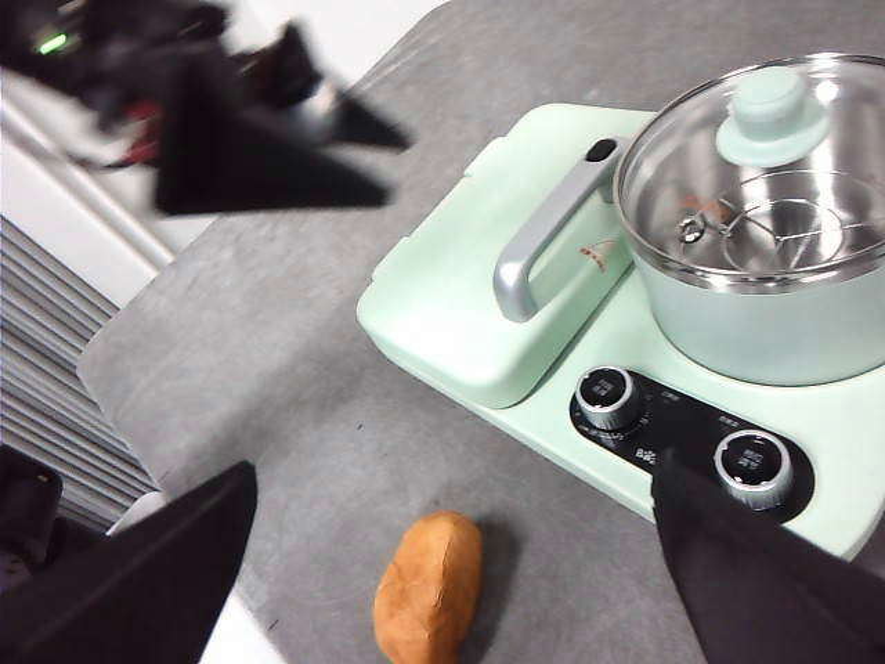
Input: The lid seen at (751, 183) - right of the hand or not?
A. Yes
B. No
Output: A.
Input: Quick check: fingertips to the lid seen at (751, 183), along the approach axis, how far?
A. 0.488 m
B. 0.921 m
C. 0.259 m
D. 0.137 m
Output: C.
